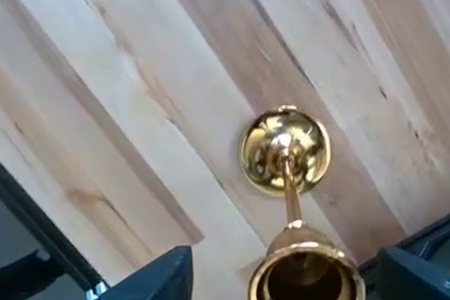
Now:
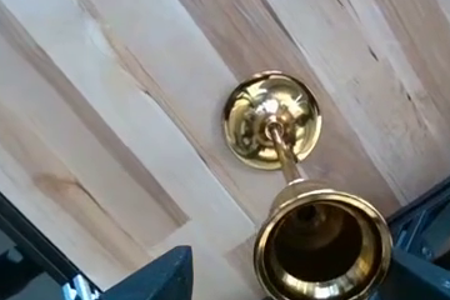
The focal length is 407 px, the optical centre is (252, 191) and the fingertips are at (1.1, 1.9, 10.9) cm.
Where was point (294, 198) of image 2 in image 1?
[286, 247]
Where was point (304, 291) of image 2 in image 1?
out of view
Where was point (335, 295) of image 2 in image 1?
out of view
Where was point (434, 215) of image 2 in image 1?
[437, 247]
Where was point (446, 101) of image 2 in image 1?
out of view
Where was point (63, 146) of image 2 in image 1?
[94, 166]
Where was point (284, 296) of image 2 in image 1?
out of view
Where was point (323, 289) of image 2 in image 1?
out of view
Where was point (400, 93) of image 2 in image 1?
[408, 131]
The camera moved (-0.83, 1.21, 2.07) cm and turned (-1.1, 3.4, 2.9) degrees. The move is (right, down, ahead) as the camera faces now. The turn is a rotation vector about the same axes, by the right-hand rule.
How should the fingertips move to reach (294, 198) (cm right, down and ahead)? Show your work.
Same point in image 1: (286, 247)
Lens distortion: small
Without the rotation = (286, 247) rotated by (1.1, -3.4, -2.9) degrees = (264, 238)
Shift in y = 238 − 198 = 40 px
Pixels from centre = 238 − 191 = 47 px
Depth = (focal length × move down − pixels from centre × move ahead) ÷ shift = (407 × 1.21 − 47 × 2.07) ÷ 40 = (492.47 − 97.29) ÷ 40 = 395.18 ÷ 40 = 9.9 cm
Right of the camera = (x − centre x) × depth ÷ focal length = (294 − 252) × 9.9 ÷ 407 = 1.0 cm
Down from the camera = (y − centre y) × depth ÷ focal length = (198 − 191) × 9.9 ÷ 407 = 0.2 cm
Offset = (right, down, depth) − fingertips = (1.0, 0.2, 9.9) − (1.1, 1.9, 10.9) = (-0.1, -1.7, -1.0) cm
Would the fingertips close on that exact spot? no
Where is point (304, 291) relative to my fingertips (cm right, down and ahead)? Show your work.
Same point in image 1: out of view, so can't triangulate
Depth by eye ≈ 10.4 cm
Right of the camera = (x − centre x) × depth ÷ focal length = (304 − 252) × 10.4 ÷ 407 = 1.3 cm
Down from the camera = (y − centre y) × depth ÷ focal length = (291 − 191) × 10.4 ÷ 407 = 2.6 cm
Offset = (right, down, depth) − fingertips = (1.3, 2.6, 10.4) − (1.1, 1.9, 10.9) = (0.2, 0.7, -0.5) cm
Would the fingertips close on that exact spot? yes
